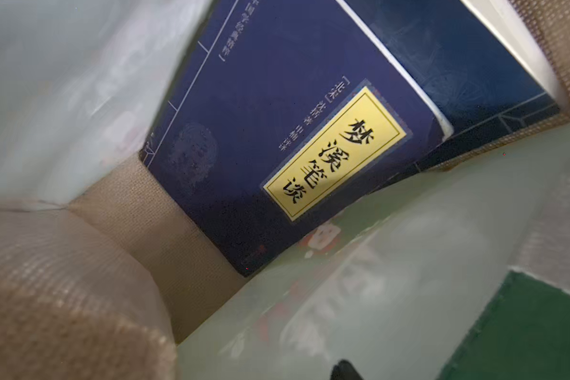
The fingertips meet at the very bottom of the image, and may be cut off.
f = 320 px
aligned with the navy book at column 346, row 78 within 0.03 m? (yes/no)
No.
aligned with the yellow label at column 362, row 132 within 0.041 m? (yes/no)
No.
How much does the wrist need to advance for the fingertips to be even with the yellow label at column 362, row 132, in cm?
10.3 cm.
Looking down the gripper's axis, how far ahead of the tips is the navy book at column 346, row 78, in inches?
4.2 in.
